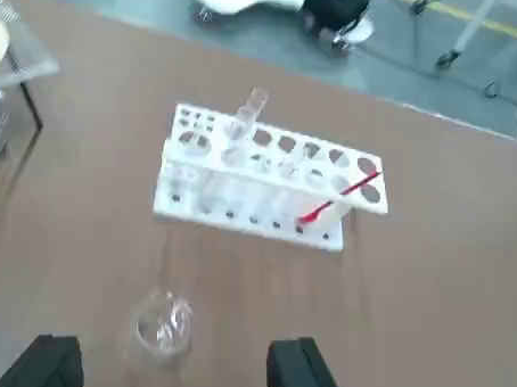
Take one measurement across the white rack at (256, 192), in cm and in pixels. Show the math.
True size ~ 22.1 cm
Edge pixels: (162, 156), (387, 209)
Apparent size = sqrt((387 - 162)**2 + (209 - 156)**2) = 231 px
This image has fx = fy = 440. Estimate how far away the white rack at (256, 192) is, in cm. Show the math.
Depth = focal length * true size / apparent size = 440 * 22.1 / 231 = 42.1 cm
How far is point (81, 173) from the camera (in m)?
0.468
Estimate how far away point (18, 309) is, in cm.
38.1
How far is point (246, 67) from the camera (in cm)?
62.9
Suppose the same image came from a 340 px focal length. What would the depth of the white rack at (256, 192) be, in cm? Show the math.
Depth = focal length * true size / apparent size = 340 * 22.1 / 231 = 32.5 cm
